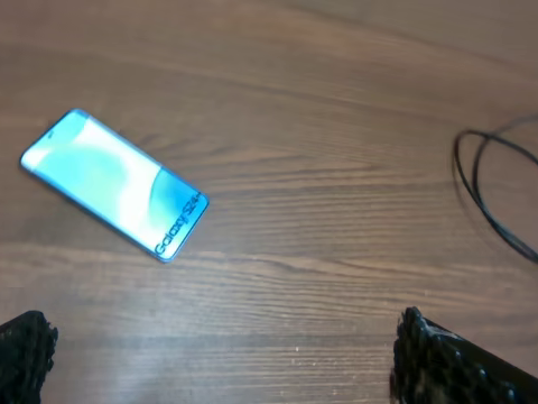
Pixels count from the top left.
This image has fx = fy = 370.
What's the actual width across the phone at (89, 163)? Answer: 7.4 centimeters
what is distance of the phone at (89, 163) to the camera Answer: 32.5 centimeters
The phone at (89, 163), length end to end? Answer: 15.7 centimeters
